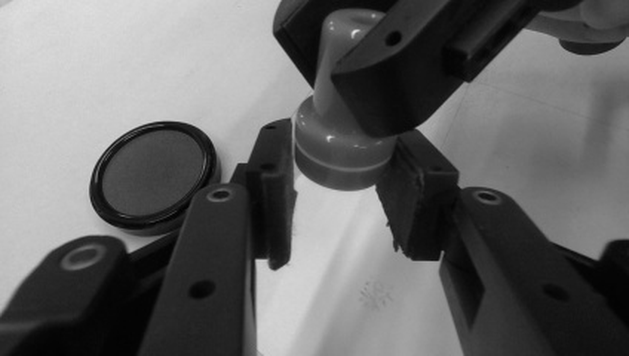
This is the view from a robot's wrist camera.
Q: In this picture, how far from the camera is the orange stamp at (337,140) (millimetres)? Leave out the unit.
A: 75
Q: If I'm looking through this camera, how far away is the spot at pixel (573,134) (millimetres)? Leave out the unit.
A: 195
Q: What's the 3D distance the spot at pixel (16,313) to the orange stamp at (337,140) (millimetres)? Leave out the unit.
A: 61
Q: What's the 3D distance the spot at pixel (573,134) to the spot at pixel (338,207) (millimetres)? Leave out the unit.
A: 152
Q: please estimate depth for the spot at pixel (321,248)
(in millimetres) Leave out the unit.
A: 164
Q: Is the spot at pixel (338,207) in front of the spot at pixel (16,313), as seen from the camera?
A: No
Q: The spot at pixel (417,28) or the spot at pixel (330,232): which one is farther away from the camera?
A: spot at pixel (330,232)
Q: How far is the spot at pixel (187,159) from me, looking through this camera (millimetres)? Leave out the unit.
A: 180
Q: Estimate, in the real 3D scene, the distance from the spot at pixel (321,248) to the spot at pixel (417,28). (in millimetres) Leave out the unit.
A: 126
